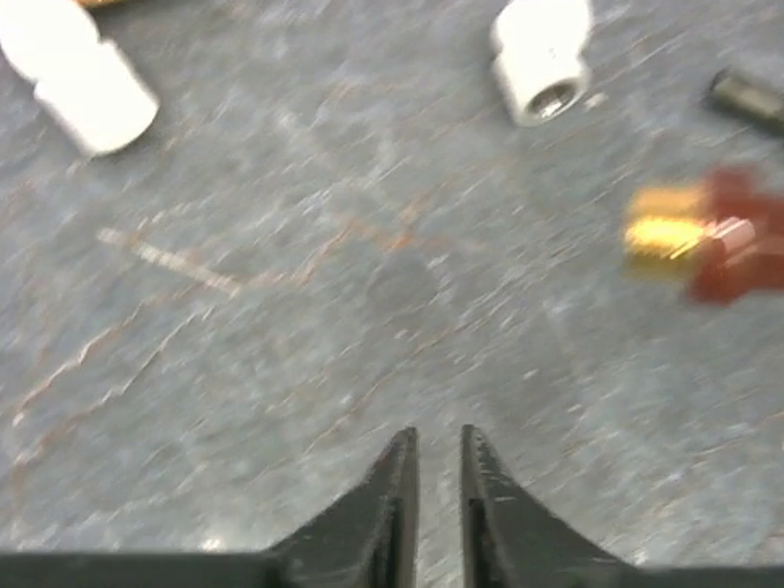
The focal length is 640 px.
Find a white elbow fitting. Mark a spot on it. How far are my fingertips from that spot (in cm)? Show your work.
Where the fingertips would meet: pixel (439, 446), depth ~ 14.9 cm
White elbow fitting: pixel (540, 33), depth ~ 29.7 cm
Ahead = object depth - fingertip depth = 29.7 - 14.9 = 14.8 cm
Right of the fingertips ~ 4.6 cm
Down from the fingertips ~ -17.6 cm
Total distance = sqrt(ahead**2 + right**2 + down**2) = sqrt(14.8**2 + 4.6**2 + (-17.6)**2) = 23.5 cm
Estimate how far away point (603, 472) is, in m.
0.29
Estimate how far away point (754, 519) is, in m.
0.30
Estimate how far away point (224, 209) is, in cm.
29.1
